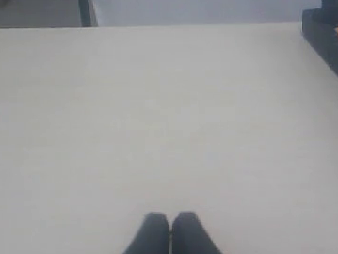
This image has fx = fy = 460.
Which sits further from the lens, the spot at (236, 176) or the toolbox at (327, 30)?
The toolbox at (327, 30)
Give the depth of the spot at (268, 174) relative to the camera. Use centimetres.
Roughly 36.6 centimetres
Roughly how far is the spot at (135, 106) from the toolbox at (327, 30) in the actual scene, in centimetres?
Roughly 24.7 centimetres
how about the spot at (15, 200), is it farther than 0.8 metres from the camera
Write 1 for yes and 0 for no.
0
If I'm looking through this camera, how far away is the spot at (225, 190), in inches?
Roughly 13.9 inches
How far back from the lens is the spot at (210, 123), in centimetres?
Roughly 42.9 centimetres
